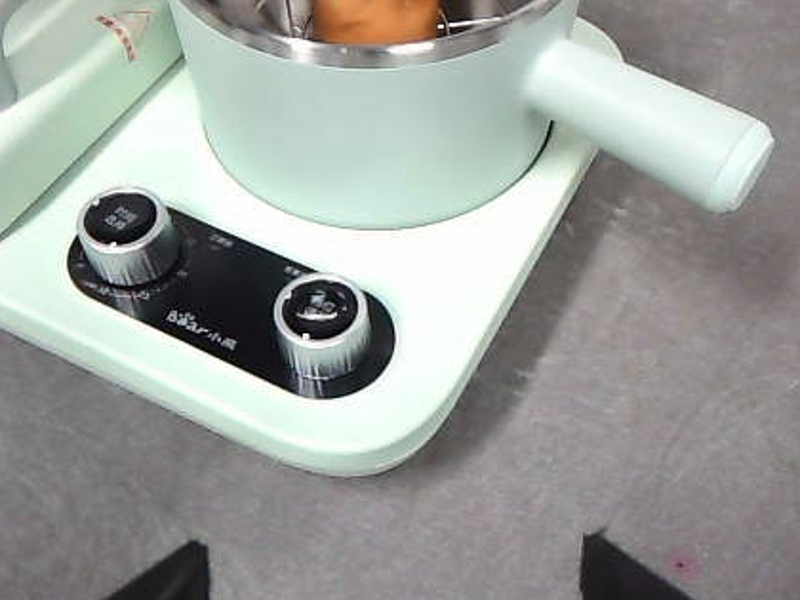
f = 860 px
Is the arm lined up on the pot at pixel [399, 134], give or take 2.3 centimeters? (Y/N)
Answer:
N.
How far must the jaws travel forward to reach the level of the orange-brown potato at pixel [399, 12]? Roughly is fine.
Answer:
Around 22 centimeters to go.
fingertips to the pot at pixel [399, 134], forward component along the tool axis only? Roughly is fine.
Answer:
Looks like 20 centimeters.
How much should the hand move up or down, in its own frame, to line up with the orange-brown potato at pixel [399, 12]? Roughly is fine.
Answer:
Go 8 centimeters up.
